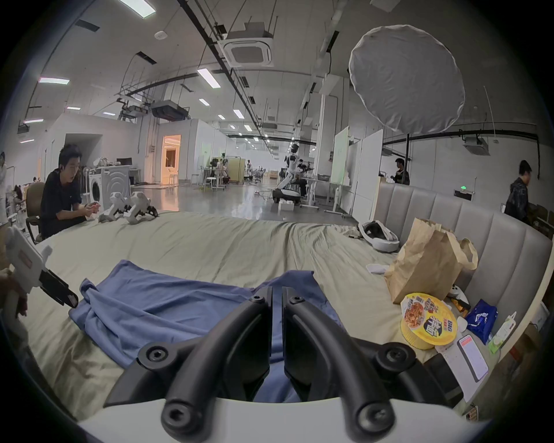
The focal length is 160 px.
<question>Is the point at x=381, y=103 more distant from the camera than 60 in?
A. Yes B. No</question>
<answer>B.</answer>
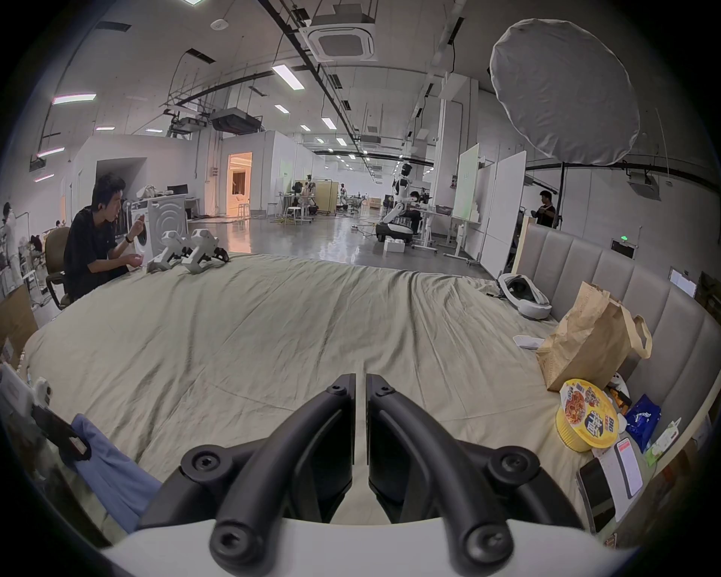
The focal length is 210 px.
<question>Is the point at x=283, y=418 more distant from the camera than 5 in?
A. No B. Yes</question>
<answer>B.</answer>
